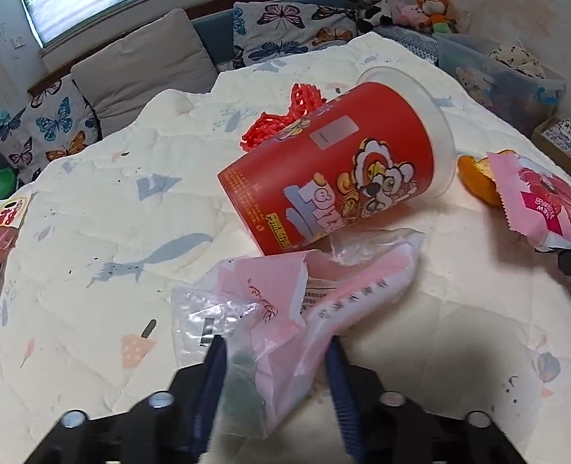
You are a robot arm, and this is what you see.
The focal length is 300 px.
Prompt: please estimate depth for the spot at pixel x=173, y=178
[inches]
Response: 10.3 in.

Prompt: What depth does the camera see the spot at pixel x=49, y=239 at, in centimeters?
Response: 24.7 cm.

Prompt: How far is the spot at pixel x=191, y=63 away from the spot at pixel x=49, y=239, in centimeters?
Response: 119.2 cm.

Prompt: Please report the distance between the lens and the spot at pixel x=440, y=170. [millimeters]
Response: 152 mm.

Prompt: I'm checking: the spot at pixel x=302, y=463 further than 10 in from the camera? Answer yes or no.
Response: No.

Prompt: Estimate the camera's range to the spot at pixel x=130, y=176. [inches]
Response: 11.1 in.

